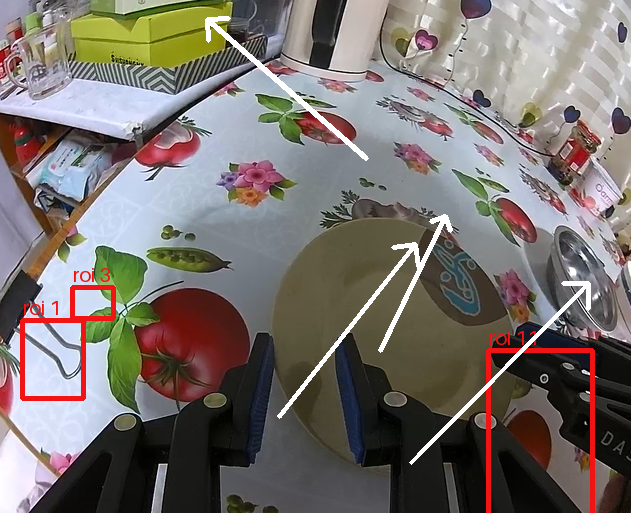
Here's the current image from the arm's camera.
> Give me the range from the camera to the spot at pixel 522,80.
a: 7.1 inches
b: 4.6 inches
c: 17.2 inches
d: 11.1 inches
c
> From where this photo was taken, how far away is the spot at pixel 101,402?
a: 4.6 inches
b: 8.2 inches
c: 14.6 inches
a
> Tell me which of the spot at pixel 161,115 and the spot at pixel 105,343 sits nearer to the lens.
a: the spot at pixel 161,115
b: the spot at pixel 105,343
b
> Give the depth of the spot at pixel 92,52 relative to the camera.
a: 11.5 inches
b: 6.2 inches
a
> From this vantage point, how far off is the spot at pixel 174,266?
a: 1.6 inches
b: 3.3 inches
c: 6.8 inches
c
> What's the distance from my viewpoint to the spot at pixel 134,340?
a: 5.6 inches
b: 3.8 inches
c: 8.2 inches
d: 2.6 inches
a
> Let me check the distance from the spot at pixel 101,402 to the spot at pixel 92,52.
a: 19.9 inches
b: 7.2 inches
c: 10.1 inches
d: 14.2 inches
a
